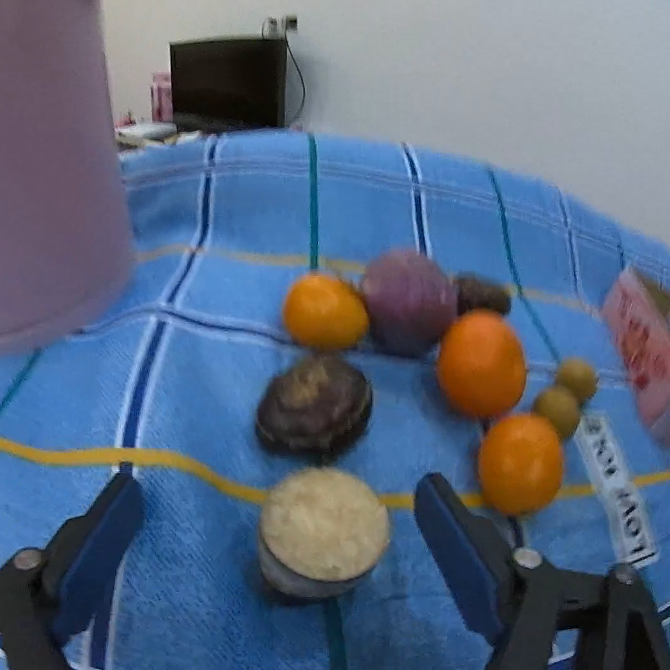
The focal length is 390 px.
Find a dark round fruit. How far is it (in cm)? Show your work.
Pixel: (314, 408)
Edge pixels: (262, 398), (371, 410)
Span in the image = √((371 − 262)² + (410 − 398)²) = 110 px
Real span ≈ 4.0 cm
Distance from the camera = focal length × real span / span in the image = 390 × 4.0 / 110 = 14.2 cm
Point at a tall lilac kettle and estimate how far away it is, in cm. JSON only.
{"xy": [14, 175], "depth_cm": 12.7}
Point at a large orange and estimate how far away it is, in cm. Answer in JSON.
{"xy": [480, 365], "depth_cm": 14.3}
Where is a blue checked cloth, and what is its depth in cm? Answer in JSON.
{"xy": [191, 669], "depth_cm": 8.8}
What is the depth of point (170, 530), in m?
0.11
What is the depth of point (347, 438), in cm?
13.4
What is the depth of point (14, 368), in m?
0.17
